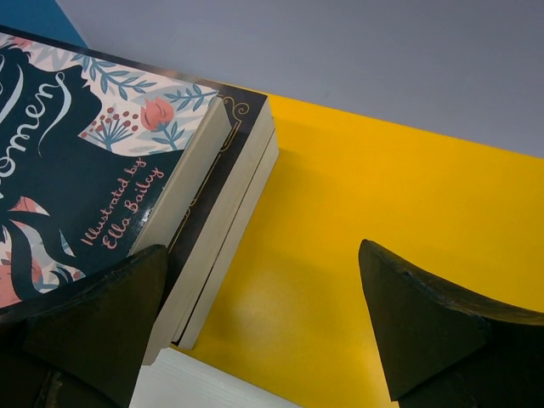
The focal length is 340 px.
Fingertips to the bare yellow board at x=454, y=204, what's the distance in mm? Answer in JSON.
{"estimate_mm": 146}
